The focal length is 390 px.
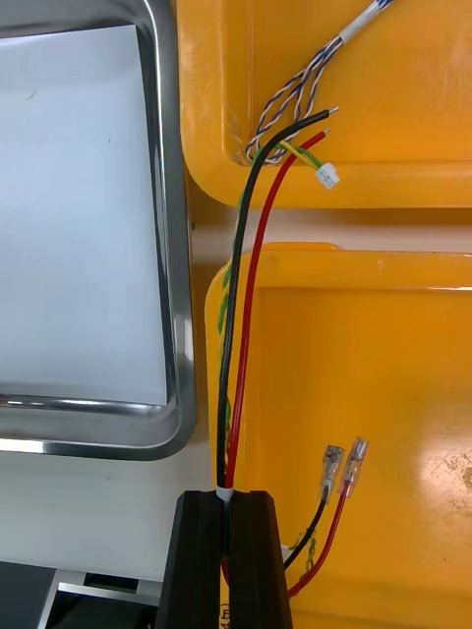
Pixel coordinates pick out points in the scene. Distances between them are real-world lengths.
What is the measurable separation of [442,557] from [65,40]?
0.387 meters

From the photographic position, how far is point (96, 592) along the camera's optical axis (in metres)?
0.555

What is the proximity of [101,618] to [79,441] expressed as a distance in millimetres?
472

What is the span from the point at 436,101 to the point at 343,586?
31.6cm

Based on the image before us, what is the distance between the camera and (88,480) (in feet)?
0.947

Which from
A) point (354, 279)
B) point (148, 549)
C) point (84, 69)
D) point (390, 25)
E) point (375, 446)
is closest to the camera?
point (354, 279)

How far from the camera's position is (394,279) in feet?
0.484

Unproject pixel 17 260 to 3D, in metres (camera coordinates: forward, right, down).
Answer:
(0.238, -0.130, -0.033)

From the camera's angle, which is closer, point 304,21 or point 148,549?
point 304,21

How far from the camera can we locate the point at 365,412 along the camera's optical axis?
23.7 cm

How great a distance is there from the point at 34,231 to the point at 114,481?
0.604 feet

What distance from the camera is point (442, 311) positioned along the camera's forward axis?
0.213 m

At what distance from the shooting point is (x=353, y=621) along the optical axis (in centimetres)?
28.6

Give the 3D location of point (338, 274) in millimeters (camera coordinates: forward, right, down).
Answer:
(150, 43, -15)

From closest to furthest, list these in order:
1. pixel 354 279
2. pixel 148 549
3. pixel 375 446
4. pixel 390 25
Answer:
pixel 354 279, pixel 390 25, pixel 375 446, pixel 148 549

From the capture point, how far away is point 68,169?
0.710ft

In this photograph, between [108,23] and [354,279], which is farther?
[108,23]

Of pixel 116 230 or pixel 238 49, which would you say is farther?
pixel 116 230

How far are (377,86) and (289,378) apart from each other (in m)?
0.162

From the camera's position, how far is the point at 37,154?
21.6cm

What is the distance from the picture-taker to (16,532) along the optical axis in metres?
0.318

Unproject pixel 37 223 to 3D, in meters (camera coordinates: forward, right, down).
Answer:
(0.229, -0.113, -0.054)

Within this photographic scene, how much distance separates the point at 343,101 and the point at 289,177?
0.080m
